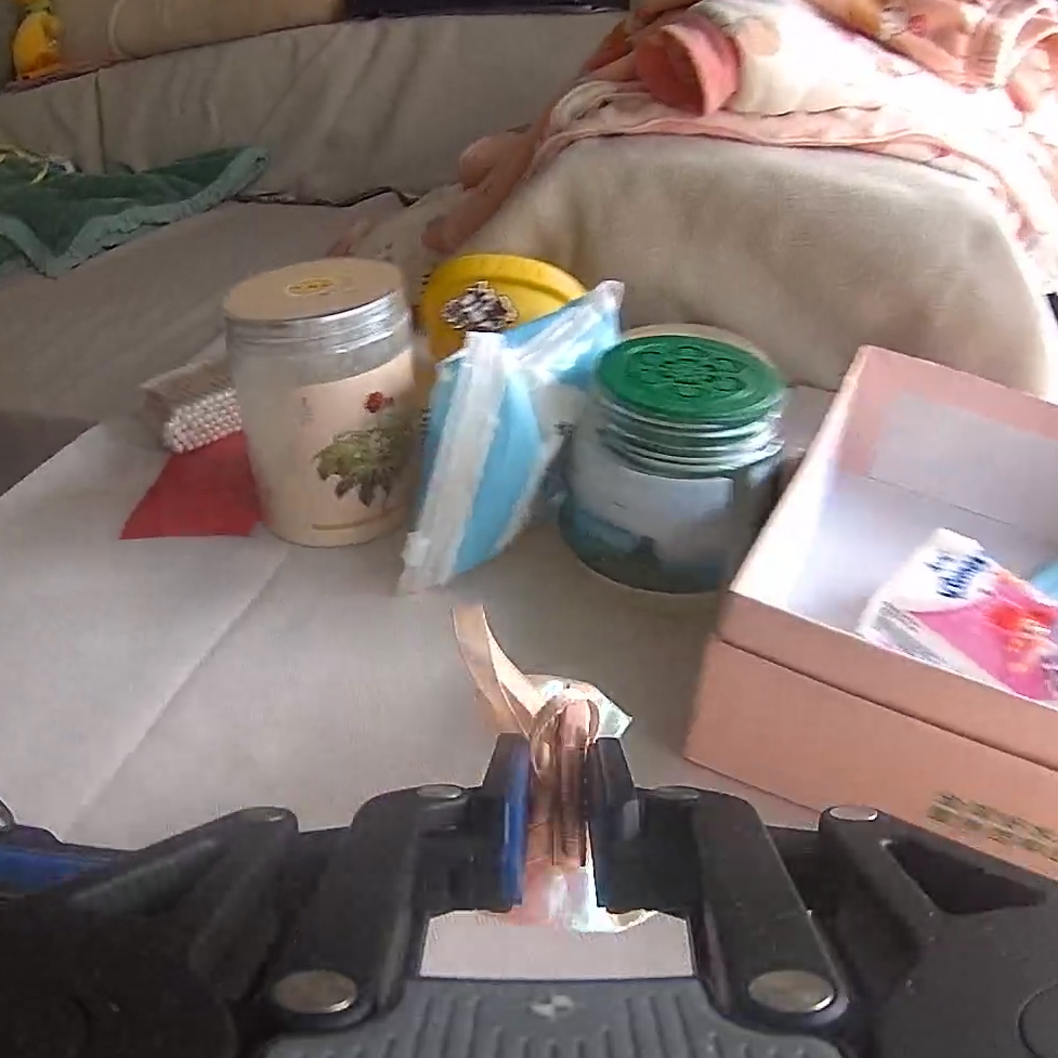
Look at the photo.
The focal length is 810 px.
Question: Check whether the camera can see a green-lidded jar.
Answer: Yes.

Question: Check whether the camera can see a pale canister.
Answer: Yes.

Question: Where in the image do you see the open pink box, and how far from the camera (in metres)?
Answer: x=1009, y=765, 0.179m

